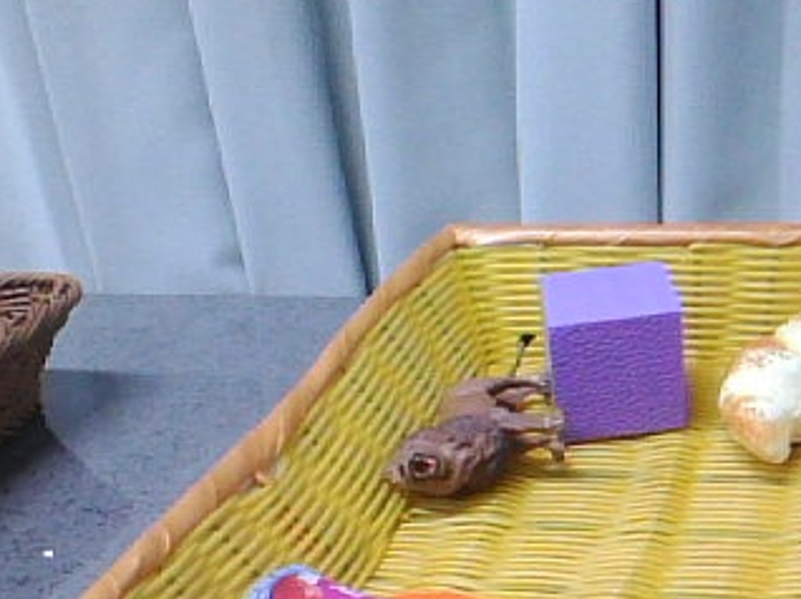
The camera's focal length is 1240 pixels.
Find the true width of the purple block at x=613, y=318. Around 5.9 cm
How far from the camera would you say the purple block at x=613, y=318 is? Around 54.0 cm
